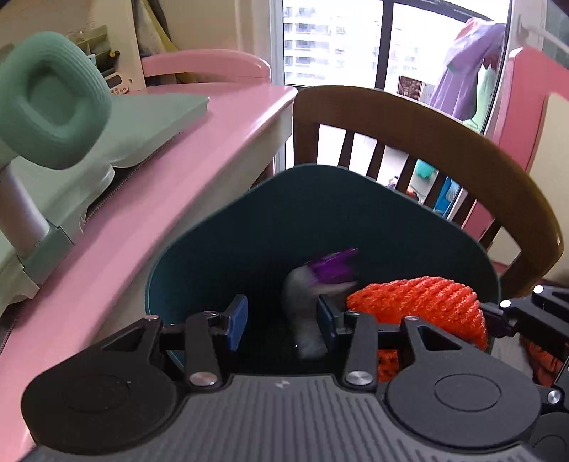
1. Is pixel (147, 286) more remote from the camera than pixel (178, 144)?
No
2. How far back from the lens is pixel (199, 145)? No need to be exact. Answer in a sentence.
The distance between the lens and pixel (199, 145) is 0.28 metres.
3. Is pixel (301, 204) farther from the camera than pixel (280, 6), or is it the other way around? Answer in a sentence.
Of pixel (301, 204) and pixel (280, 6), the camera is farther from pixel (280, 6).
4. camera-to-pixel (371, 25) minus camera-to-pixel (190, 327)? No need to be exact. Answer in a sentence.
Seen from the camera, pixel (371, 25) lies further off than pixel (190, 327) by about 1.38 metres.
